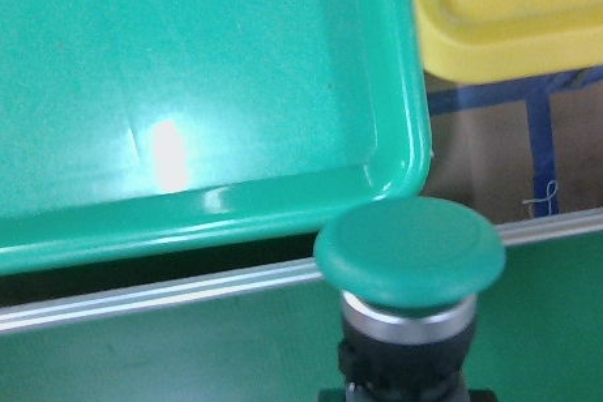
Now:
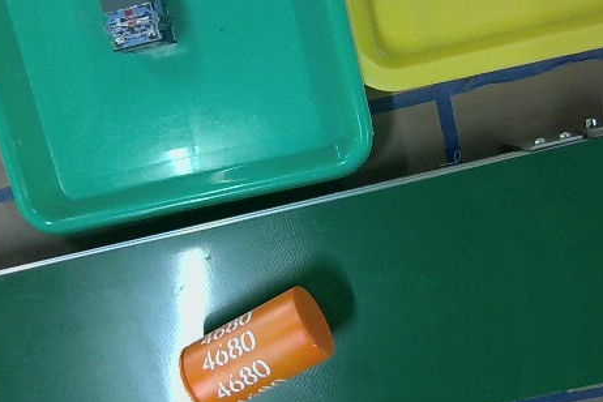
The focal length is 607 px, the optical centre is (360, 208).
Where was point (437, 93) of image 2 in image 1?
[530, 88]
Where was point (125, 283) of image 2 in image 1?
[8, 389]
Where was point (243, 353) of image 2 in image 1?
out of view
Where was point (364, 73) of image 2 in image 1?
[425, 50]
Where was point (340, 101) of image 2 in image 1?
[378, 94]
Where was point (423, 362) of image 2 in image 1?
out of view
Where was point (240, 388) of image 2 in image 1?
out of view
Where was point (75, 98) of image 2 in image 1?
out of view
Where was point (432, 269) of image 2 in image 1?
[528, 392]
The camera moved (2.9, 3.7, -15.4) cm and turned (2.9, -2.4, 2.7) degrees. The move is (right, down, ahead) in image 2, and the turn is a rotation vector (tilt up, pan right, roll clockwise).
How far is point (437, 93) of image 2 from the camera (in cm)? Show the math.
Match in image 1: (530, 88)
Lens distortion: small
With the camera's turn undone = (530, 88) rotated by (-2.9, 2.4, -2.7) degrees = (551, 110)
Parallax in x = 551 - 437 = 114 px
Pixels from centre = 551 - 360 = 191 px
Depth = (focal length · move right - pixels from centre · move ahead) / parallax = (607 · 2.9 - 191 · (-15.4)) / 114 = (1760.3 - (-2941.4)) / 114 = 4701.7 / 114 = 41.2 cm
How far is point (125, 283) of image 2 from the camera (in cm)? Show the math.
Match in image 1: (8, 389)
Lens distortion: small
With the camera's turn undone = (8, 389) rotated by (-2.9, 2.4, -2.7) degrees = (45, 434)
Parallax in y = 434 - 283 = 151 px
Pixels from centre = 434 - 208 = 226 px
Depth = (focal length · move down - pixels from centre · move ahead) / parallax = (607 · 3.7 - 226 · (-15.4)) / 151 = (2245.9 - (-3480.4)) / 151 = 5726.3 / 151 = 37.9 cm
